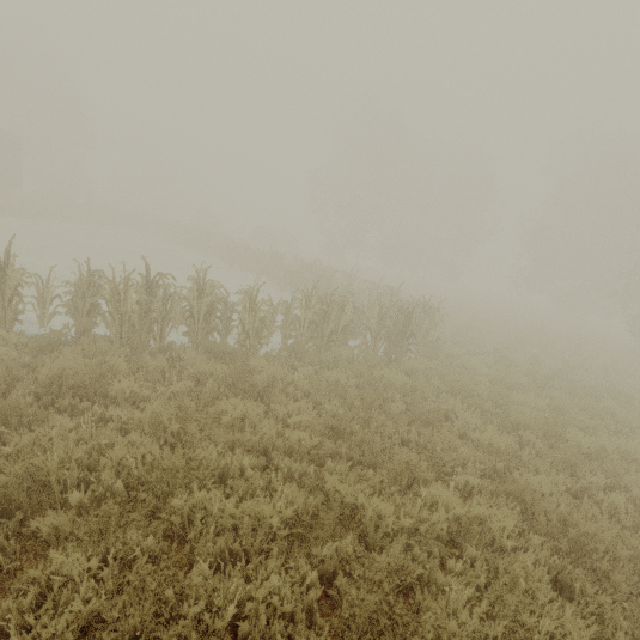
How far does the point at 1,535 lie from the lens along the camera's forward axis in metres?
3.07

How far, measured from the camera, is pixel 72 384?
19.2ft

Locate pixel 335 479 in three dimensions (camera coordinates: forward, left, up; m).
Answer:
(4.31, -0.18, -1.85)

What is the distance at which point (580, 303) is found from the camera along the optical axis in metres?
33.9

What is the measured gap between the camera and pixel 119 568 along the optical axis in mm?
3098

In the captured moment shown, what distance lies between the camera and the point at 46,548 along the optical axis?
3.28 meters

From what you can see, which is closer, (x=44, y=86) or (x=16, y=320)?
(x=16, y=320)

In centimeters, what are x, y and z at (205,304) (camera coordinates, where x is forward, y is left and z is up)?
(857, 253, 32)

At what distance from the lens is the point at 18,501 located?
11.3 ft

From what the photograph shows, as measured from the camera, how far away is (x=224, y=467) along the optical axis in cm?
451

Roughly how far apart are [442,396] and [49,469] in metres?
7.17

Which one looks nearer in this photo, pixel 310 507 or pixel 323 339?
pixel 310 507

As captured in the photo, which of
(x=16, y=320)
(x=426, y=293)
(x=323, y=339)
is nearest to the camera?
(x=16, y=320)

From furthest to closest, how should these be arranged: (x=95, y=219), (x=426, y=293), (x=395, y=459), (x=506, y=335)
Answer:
(x=95, y=219), (x=426, y=293), (x=506, y=335), (x=395, y=459)

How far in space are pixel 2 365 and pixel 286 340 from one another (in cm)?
662

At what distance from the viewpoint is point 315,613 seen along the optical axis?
3.06m

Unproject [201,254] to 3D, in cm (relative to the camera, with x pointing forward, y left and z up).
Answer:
(3106, 936, 512)
